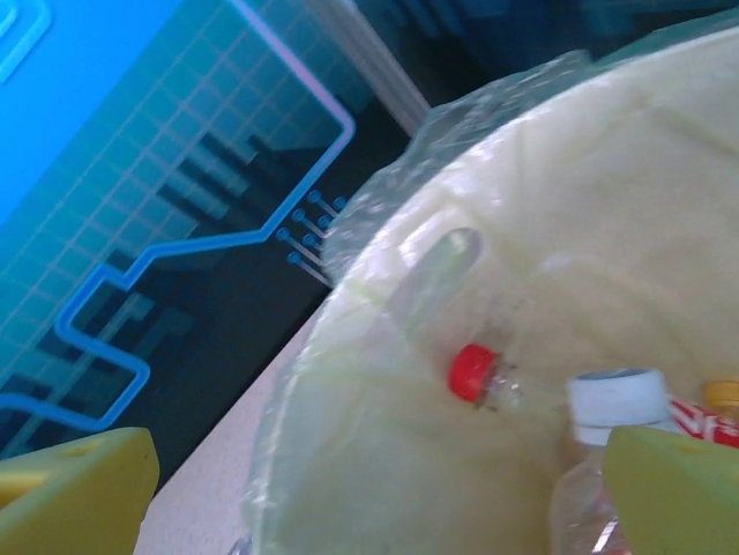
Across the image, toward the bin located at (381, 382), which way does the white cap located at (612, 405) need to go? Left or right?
left
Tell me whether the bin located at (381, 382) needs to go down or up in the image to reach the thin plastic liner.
up
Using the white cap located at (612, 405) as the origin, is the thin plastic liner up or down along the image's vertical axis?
up
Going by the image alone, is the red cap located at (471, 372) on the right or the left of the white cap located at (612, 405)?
left
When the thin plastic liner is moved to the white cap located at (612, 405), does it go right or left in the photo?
right
